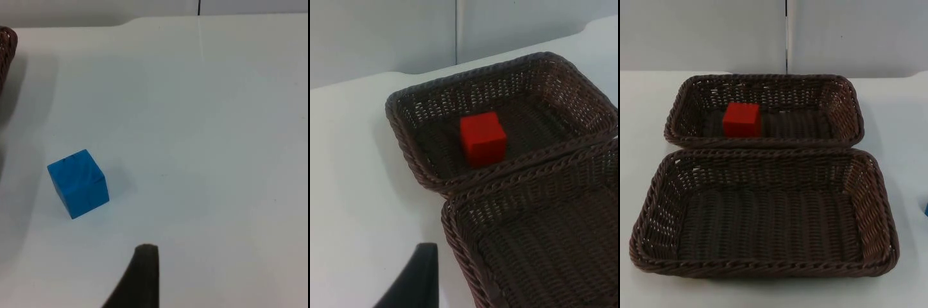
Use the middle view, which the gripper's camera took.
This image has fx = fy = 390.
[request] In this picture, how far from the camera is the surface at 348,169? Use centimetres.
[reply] approximately 55.7 centimetres
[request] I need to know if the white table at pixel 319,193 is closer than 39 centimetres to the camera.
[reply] no
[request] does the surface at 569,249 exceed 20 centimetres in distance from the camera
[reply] yes
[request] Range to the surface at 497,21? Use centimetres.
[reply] approximately 72.8 centimetres
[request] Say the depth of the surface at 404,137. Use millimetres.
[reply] approximately 505 millimetres
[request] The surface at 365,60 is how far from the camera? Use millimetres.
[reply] approximately 673 millimetres
